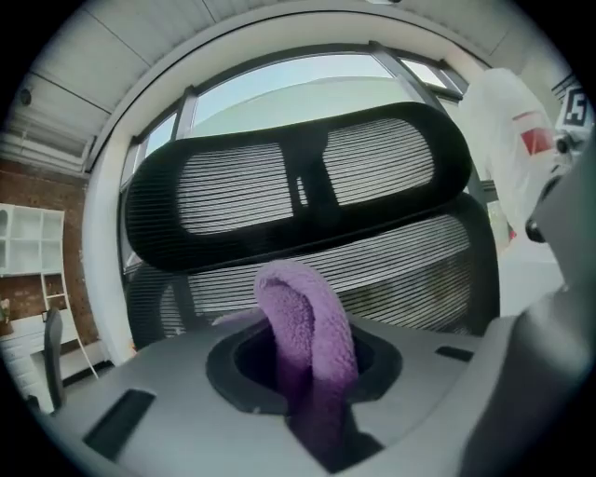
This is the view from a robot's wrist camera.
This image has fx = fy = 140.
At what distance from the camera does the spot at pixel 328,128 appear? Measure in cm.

14.9 centimetres

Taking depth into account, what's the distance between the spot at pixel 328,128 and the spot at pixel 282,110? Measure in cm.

78.8 centimetres

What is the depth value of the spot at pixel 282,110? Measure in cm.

64.0 centimetres

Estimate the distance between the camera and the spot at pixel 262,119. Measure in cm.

65.6 centimetres

